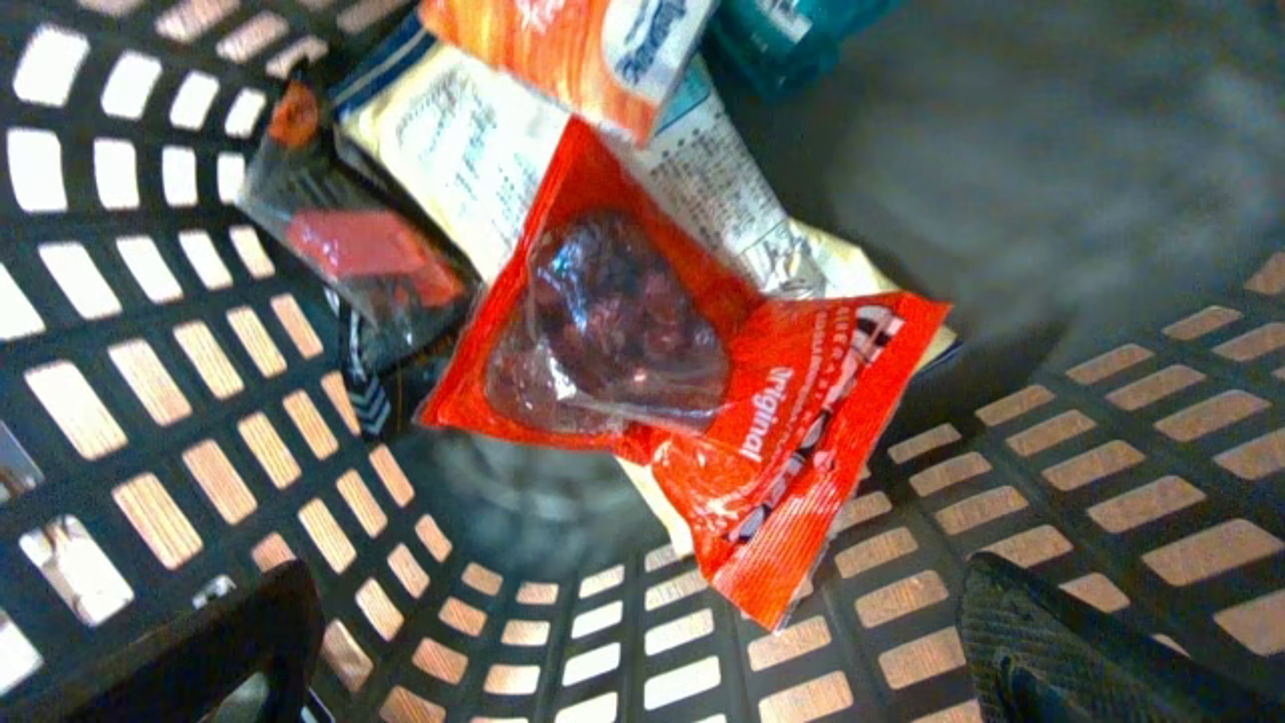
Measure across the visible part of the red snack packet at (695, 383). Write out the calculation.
True span ≈ 12.5 cm
Edges: (497, 282), (860, 468)
Apparent span = √((860 − 497)² + (468 − 282)²) = 408 px
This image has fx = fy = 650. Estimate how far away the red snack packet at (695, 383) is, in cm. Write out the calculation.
Distance from the camera = focal length × true span / apparent span = 650 × 12.5 / 408 = 19.9 cm
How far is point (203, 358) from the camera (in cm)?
20.8
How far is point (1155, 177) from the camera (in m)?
0.243
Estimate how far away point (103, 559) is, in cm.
16.0
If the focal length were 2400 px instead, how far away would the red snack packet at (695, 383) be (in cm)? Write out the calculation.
Distance from the camera = focal length × true span / apparent span = 2400 × 12.5 / 408 = 73.5 cm
